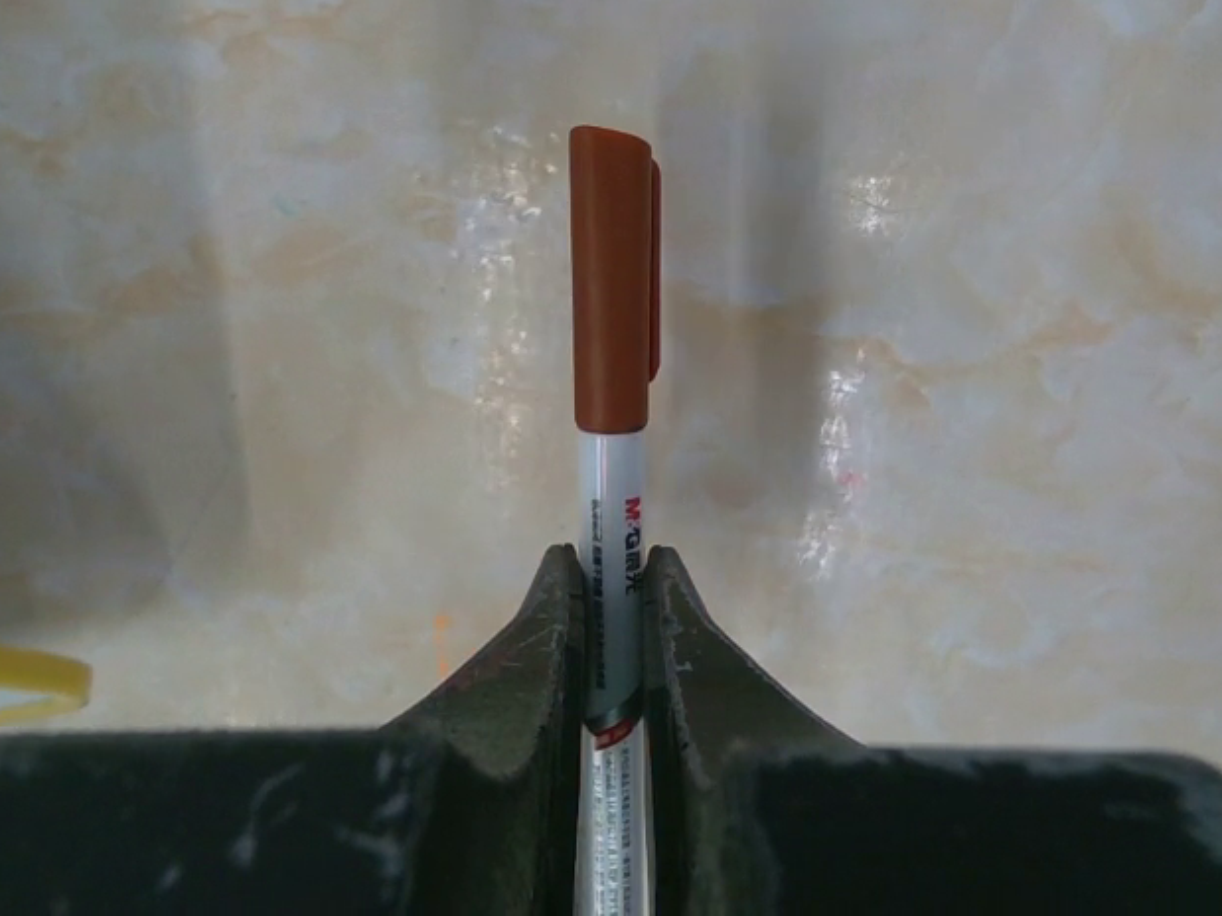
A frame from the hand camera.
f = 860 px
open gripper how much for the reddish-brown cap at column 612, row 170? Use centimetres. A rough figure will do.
1 centimetre

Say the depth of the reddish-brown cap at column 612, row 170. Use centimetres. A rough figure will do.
11 centimetres

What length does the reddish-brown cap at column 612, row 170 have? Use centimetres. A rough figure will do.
4 centimetres

